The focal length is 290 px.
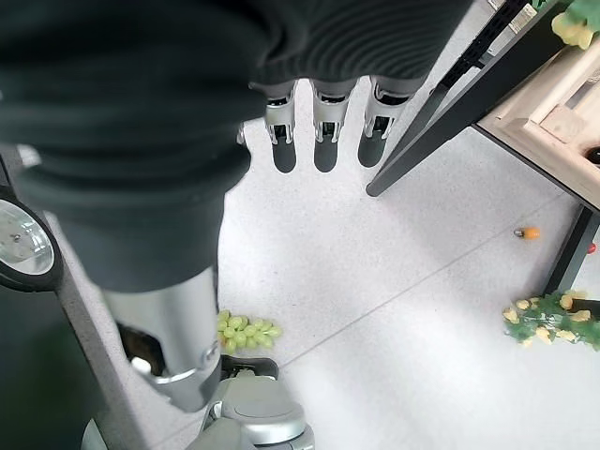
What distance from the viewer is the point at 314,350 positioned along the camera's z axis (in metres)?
0.607

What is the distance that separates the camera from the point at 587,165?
0.227 meters

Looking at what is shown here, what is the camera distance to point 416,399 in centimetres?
60.1

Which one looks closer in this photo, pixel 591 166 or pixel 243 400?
pixel 591 166

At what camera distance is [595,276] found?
665 millimetres

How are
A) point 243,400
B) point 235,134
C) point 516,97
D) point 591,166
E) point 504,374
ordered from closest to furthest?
point 235,134, point 591,166, point 516,97, point 243,400, point 504,374

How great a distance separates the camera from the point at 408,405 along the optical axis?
0.598 meters

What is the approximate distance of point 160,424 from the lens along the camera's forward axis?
558 mm

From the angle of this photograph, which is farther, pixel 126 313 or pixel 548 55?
pixel 548 55

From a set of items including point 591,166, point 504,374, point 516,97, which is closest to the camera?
point 591,166

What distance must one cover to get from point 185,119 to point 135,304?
0.041 m

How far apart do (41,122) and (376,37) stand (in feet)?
0.226

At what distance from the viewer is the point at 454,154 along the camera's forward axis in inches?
27.81

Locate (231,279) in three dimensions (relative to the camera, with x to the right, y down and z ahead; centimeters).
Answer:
(-11.4, 8.5, 62.2)

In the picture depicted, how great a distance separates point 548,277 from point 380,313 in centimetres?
39.8

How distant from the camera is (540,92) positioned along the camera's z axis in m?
0.228

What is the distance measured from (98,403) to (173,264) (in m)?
0.601

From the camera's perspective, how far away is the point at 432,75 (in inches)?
28.02

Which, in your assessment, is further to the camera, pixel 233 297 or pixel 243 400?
pixel 233 297

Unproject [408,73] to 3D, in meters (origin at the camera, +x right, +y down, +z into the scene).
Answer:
(0.037, -0.050, 0.089)

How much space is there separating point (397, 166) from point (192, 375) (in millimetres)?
502

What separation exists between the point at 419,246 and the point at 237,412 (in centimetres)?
50.6

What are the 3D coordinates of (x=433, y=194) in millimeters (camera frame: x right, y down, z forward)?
(344, -105, 685)
